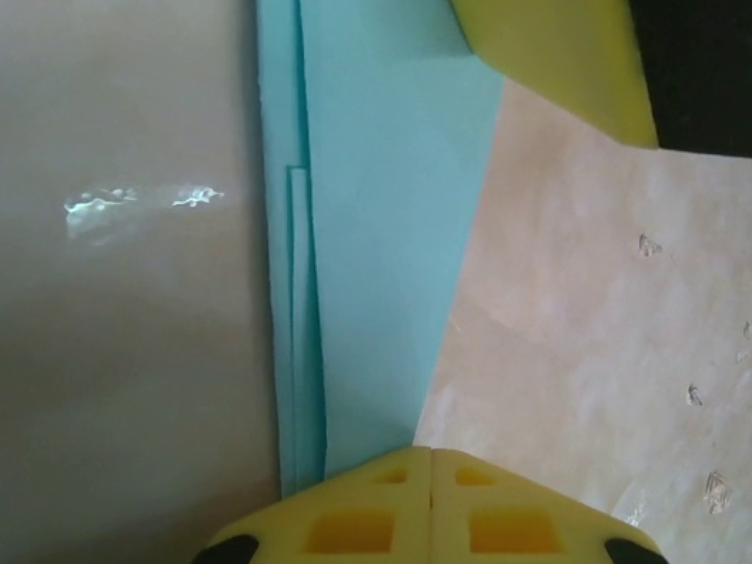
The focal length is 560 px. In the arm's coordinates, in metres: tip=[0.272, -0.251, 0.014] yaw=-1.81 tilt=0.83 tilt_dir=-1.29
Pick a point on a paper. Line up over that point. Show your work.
Paper: pixel (401, 103)
Going straight down, the gripper lands at: (411, 469)
Error right in the picture ≈ -0.005 m
Error up in the picture ≈ 0.061 m
Picture right, in the arm's axes = (cos(yaw), sin(yaw)) = (cos(-1.81), sin(-1.81)) = (-0.237, -0.972)
Picture up, in the arm's axes = (-sin(yaw), cos(yaw)) = (0.972, -0.237)
Move = error right * picture right + error up * picture up = -0.005 * (-0.237, -0.972) + 0.061 * (0.972, -0.237) = (0.060, -0.010) m
New position = tip + move = (0.272, -0.251) + (0.060, -0.010) = (0.332, -0.261) m
Length of the move = sqrt(0.060^2 + (-0.010)^2) = 0.061 m
Lined up before the move (within 0.02 m)? 0.061 >= 0.02, so no
